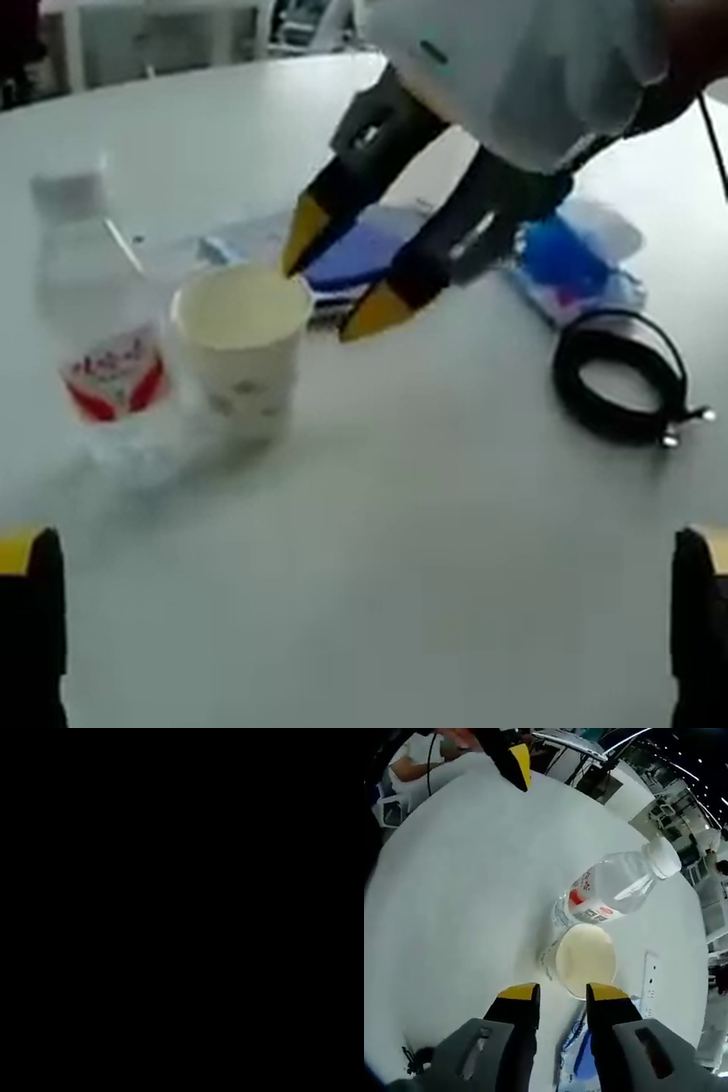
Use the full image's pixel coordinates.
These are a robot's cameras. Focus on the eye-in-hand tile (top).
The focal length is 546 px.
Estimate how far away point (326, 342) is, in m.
0.363
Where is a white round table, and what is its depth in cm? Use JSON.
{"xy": [446, 579], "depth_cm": 23.5}
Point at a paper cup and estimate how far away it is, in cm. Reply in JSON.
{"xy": [237, 352], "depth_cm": 24.9}
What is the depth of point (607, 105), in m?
0.137
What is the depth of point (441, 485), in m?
0.280
